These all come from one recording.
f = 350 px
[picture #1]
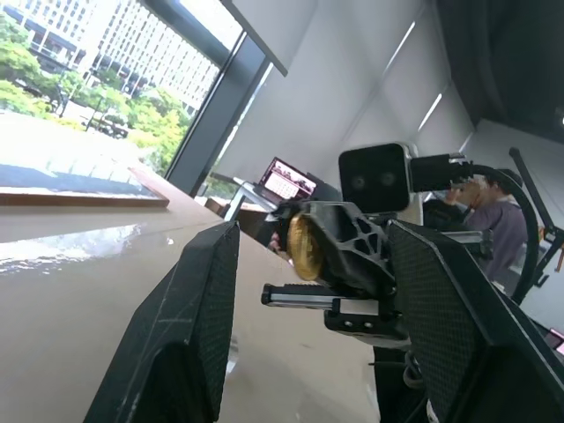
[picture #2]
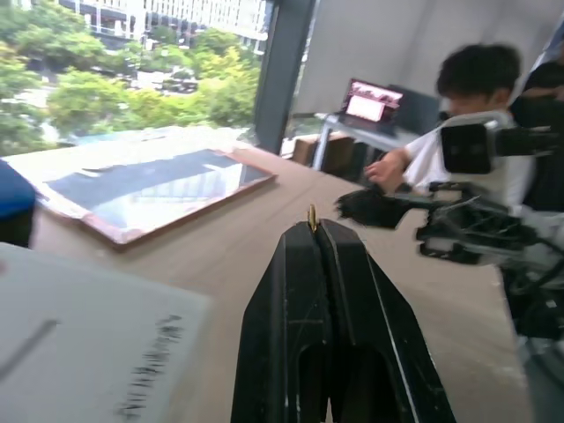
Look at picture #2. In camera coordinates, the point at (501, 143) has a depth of 24 cm.
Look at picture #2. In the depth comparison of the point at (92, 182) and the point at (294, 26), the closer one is the point at (92, 182).
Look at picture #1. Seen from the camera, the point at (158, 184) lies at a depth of 74 cm.
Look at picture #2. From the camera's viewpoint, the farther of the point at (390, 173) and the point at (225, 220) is the point at (390, 173).
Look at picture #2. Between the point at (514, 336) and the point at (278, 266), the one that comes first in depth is the point at (278, 266).
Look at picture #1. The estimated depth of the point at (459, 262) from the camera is 7 cm.
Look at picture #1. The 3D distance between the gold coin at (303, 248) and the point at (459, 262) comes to 5 cm.
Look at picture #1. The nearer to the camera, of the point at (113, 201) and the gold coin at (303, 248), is the gold coin at (303, 248).
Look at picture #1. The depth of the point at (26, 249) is 30 cm.
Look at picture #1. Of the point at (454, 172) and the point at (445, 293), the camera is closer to the point at (445, 293).
